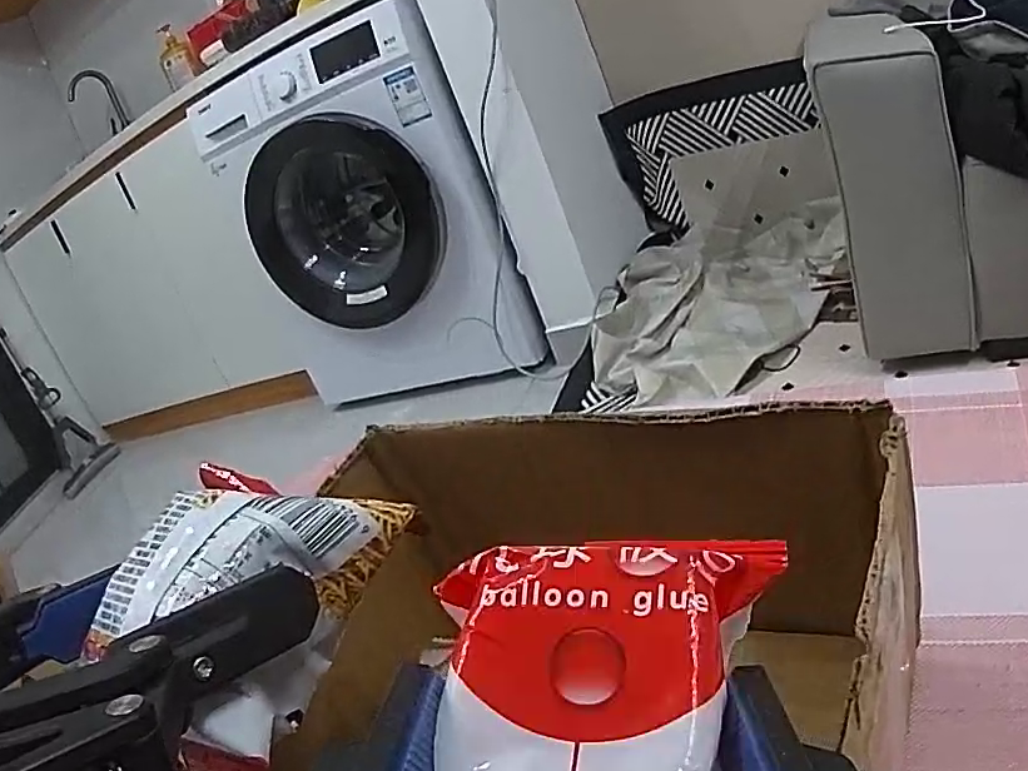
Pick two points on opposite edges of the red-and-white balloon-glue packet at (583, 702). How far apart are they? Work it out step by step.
Actual size ≈ 4.1 cm
Edge pixels: (442, 699), (724, 705)
Size in pixels = √((724 − 442)² + (705 − 699)²) = 282 px
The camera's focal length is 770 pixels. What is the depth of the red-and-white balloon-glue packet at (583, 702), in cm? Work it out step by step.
Distance from the camera = focal length × actual size / size in pixels = 770 × 4.1 / 282 = 11.2 cm
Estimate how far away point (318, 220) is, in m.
1.714
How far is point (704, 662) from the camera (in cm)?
10.9
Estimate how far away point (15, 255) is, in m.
2.097
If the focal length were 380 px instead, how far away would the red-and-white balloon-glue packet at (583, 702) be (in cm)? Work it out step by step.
Distance from the camera = focal length × actual size / size in pixels = 380 × 4.1 / 282 = 5.5 cm
